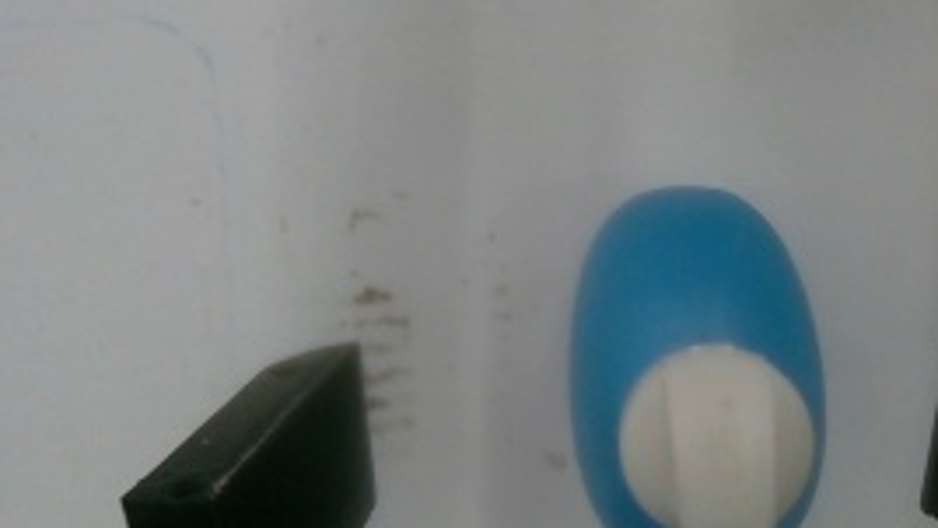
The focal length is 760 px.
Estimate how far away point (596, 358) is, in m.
0.151
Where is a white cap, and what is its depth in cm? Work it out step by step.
Position in the image: (715, 421)
Edge pixels: (639, 381), (791, 505)
Size in pixels = √((791 − 639)² + (505 − 381)²) = 196 px
True size ≈ 3.2 cm
Depth = focal length × true size / size in pixels = 760 × 3.2 / 196 = 12.4 cm
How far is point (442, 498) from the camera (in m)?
0.323
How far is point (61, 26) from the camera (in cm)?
31.2
